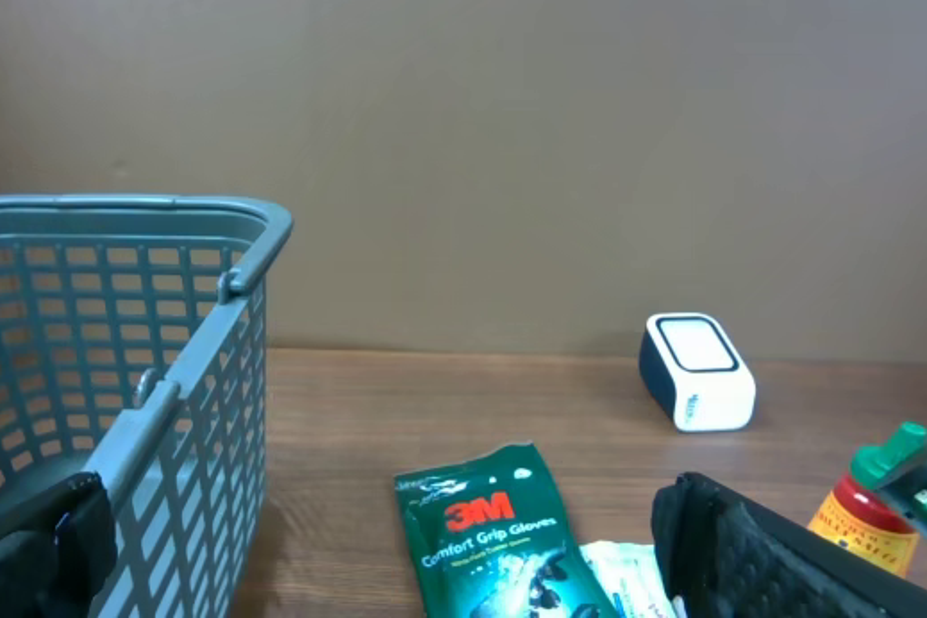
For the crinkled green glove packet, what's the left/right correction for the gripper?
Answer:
Right 7.9 centimeters
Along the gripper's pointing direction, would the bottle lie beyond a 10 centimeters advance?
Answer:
Yes
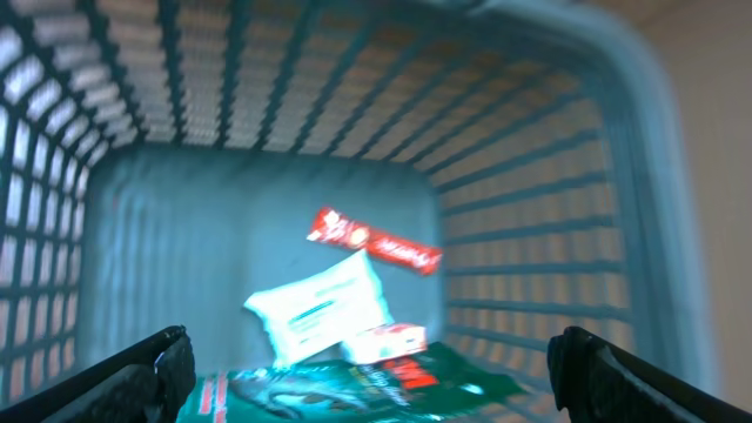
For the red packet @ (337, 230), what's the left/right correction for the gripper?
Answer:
Left 4.2 centimeters
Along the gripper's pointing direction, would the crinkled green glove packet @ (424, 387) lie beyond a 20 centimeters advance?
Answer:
No
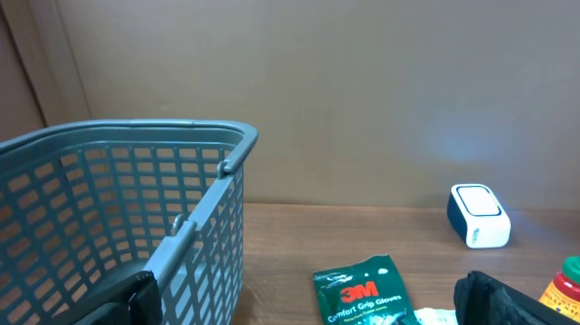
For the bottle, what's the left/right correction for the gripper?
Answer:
Right 28.1 centimeters
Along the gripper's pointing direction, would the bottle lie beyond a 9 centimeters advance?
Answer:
Yes
